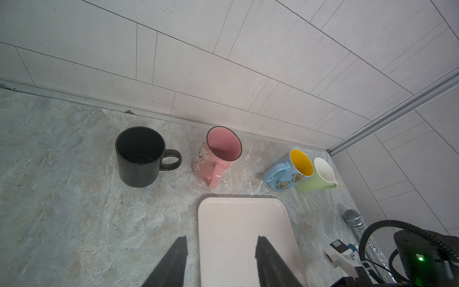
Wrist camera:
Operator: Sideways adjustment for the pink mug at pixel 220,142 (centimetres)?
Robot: 0.6 to the left
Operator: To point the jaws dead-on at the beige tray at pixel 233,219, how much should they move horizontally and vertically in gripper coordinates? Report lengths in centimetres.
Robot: 2.5 to the right / 22.7 down
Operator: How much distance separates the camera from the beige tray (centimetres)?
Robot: 38.8
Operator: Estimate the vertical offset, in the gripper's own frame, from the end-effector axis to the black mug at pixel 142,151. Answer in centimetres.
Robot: 7.6 down
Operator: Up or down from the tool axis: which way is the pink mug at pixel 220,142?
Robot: down
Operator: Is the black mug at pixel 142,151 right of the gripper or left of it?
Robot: left
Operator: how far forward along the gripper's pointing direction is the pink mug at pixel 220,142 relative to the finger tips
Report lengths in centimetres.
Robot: 30.0
